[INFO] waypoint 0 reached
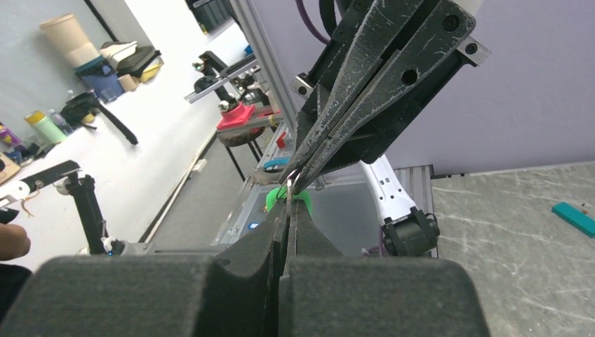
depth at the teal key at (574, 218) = 55 cm
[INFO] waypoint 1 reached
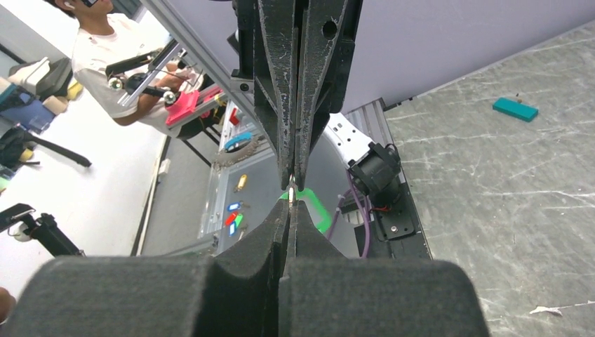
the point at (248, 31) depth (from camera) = 18 cm
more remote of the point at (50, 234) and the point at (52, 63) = the point at (52, 63)
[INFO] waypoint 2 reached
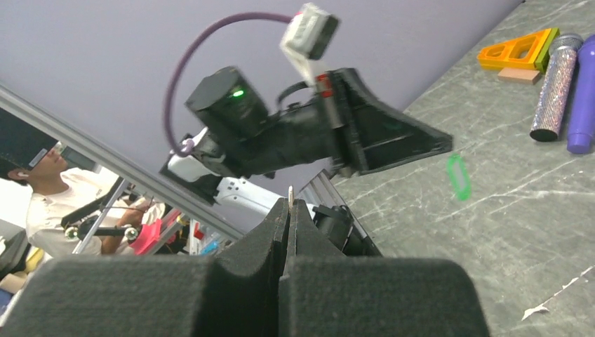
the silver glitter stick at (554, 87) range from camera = 52 cm
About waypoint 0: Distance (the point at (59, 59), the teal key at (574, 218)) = 304 cm
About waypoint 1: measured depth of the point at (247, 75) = 20 cm
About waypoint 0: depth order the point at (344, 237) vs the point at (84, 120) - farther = the point at (84, 120)
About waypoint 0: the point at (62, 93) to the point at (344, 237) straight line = 255 cm
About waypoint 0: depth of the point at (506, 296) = 50 cm
